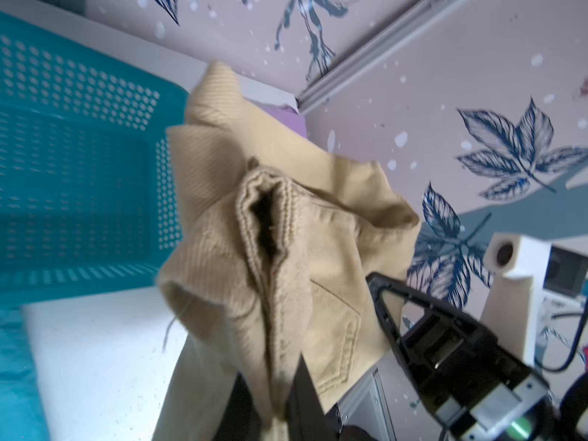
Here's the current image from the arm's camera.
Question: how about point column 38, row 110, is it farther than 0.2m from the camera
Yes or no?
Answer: Yes.

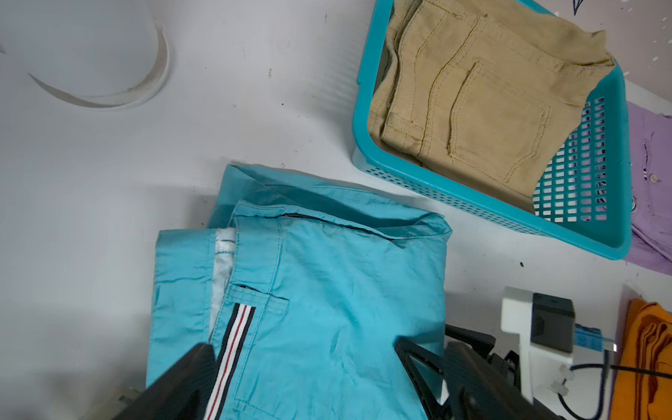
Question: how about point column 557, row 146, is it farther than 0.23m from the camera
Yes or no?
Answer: Yes.

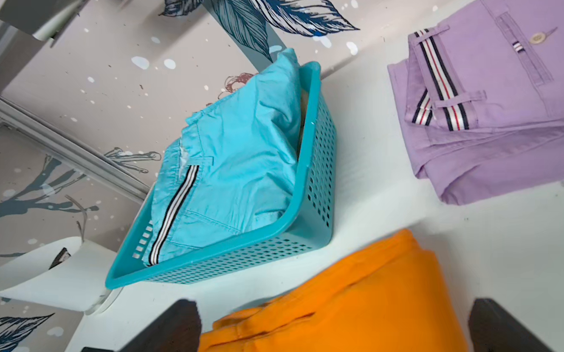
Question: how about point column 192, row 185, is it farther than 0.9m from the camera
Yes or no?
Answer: No.

